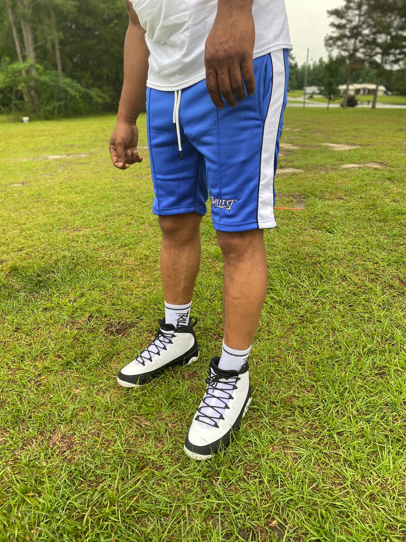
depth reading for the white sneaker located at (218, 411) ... 45.6 inches.
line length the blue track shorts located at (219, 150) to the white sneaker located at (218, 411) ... 25.9 inches.
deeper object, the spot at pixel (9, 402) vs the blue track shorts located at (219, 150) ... The spot at pixel (9, 402).
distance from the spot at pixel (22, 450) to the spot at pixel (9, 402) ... 7.3 inches.
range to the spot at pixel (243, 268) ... 45.0 inches.
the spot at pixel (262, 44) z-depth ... 40.1 inches.
